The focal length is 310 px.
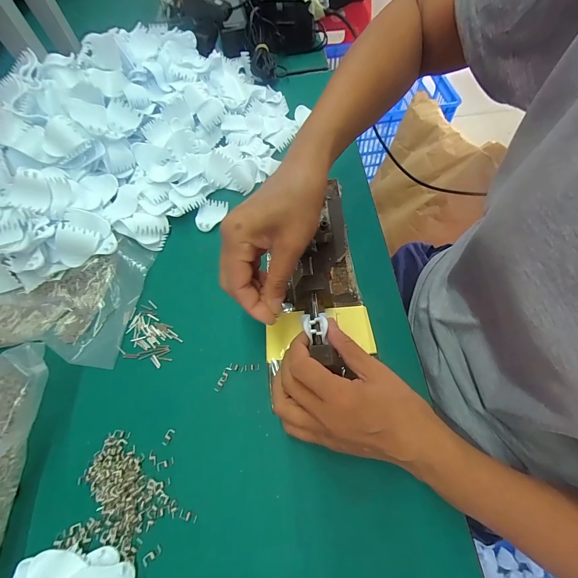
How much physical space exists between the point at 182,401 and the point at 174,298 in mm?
117

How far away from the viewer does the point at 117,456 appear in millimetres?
279

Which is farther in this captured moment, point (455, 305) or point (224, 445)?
point (455, 305)

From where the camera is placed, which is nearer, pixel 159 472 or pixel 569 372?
pixel 569 372

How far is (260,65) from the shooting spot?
0.50m

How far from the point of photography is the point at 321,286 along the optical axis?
0.939 ft

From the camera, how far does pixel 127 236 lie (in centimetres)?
37.9

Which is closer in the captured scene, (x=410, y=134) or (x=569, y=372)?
(x=569, y=372)

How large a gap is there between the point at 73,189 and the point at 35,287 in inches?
4.76

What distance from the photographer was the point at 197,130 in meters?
0.45

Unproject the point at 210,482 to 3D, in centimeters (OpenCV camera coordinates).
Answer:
(-7.0, 17.1, 27.0)

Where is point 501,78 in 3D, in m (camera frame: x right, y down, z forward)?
(0.185, -0.184, 0.266)

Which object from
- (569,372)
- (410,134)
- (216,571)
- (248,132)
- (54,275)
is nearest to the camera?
(569,372)

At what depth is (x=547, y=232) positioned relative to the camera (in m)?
0.20

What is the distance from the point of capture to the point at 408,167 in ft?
2.41

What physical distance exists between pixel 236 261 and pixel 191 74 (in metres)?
0.39

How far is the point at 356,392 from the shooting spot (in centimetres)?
23.2

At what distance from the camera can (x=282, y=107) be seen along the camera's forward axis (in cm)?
48.1

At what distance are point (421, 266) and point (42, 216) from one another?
0.51m

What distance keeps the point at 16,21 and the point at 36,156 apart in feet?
0.58

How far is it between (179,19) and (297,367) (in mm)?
752

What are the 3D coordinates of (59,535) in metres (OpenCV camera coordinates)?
(-0.194, 0.208, 0.257)

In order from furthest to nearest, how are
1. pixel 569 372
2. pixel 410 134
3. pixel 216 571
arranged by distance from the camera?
pixel 410 134
pixel 216 571
pixel 569 372
